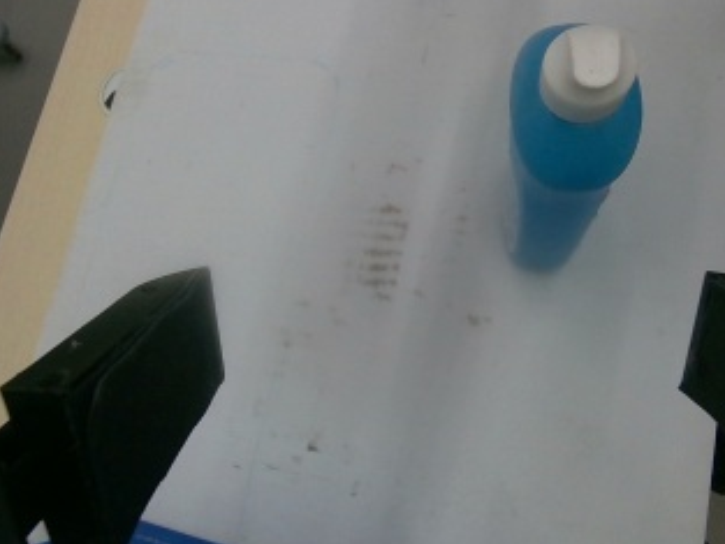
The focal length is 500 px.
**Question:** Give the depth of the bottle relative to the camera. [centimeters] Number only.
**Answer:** 19.0

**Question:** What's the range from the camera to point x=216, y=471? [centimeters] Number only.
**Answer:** 36.9

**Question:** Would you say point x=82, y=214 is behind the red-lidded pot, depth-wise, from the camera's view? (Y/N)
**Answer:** Can't see any red-lidded pot.

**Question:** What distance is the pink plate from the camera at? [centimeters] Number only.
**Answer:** Not in this picture.

